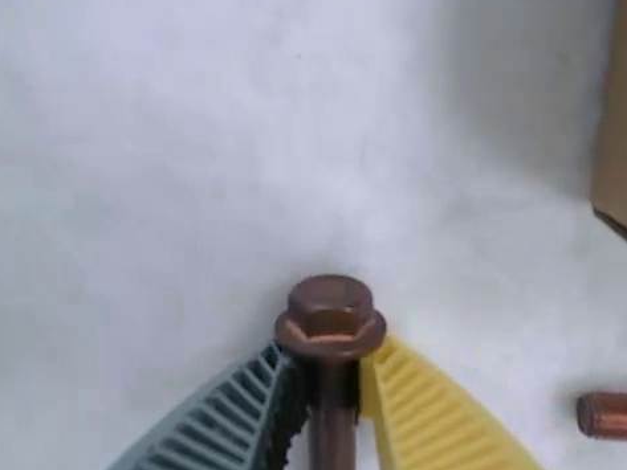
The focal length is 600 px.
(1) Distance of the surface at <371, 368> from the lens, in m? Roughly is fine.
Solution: 0.11
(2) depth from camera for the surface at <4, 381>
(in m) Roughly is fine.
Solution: 0.14
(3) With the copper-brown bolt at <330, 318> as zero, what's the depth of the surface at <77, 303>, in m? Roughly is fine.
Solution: 0.02
